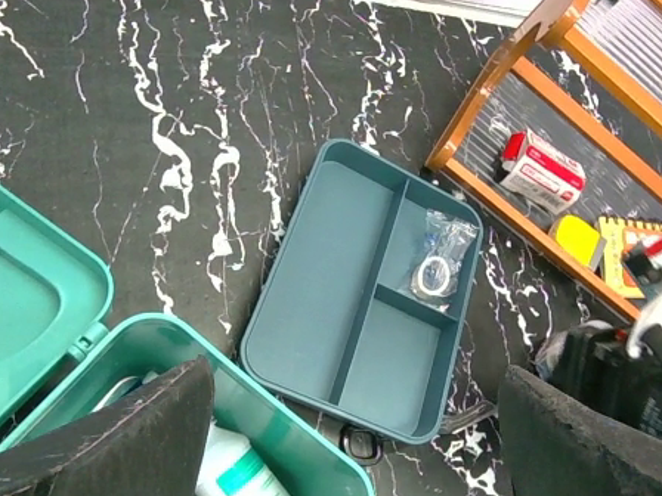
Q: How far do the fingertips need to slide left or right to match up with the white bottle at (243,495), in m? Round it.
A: 0.07 meters to the left to line up with the white bottle at (243,495).
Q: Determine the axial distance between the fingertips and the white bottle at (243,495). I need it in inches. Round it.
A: Approximately 2 inches.
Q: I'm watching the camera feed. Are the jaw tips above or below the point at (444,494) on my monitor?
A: In the picture, the jaw tips are above the point at (444,494).
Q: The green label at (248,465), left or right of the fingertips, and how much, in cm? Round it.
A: Something like 6 centimeters to the left.
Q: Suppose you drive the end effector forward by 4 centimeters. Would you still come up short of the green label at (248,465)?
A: yep
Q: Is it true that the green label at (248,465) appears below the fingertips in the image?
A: Yep.
